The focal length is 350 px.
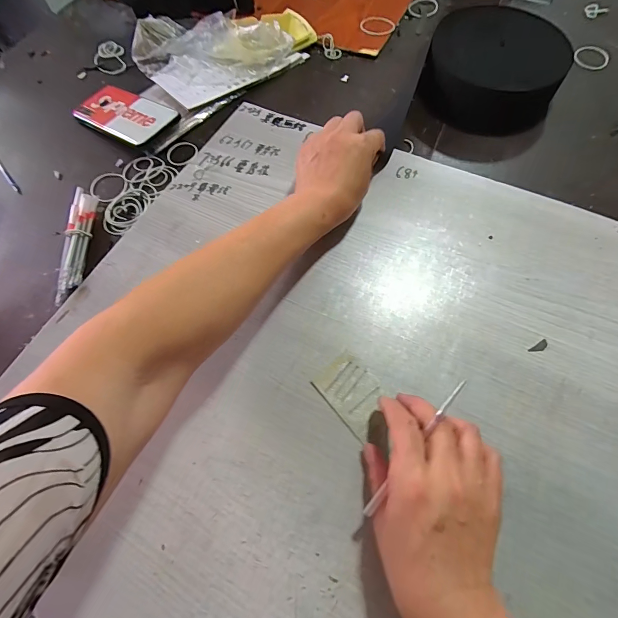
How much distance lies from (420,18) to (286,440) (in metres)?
0.671

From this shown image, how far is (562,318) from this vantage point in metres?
0.347

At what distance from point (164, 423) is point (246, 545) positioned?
11.9 centimetres

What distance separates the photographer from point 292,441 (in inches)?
12.11

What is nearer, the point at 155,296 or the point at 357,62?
the point at 155,296

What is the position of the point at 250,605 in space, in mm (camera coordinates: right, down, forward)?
(-43, 218, 260)

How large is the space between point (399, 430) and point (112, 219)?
1.279ft

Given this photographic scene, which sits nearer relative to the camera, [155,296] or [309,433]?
[155,296]

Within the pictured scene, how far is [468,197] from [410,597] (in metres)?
0.381

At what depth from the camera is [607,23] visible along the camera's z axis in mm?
546

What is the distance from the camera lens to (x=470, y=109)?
446 mm

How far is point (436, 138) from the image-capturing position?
0.460 metres

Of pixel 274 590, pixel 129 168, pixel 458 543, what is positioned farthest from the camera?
pixel 129 168

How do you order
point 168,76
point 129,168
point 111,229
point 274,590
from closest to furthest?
point 274,590, point 111,229, point 129,168, point 168,76

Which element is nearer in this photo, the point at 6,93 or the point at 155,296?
the point at 155,296

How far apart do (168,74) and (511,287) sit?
1.729 ft

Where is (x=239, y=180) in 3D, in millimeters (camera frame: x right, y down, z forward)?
(-86, -159, 437)

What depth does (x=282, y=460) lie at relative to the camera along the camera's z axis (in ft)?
0.988

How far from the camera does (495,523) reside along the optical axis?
0.782 ft

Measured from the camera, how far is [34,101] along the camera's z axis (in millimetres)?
519

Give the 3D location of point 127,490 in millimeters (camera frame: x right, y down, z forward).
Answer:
(-149, 149, 290)

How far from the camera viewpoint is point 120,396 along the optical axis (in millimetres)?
212

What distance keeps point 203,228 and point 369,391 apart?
26.0 centimetres
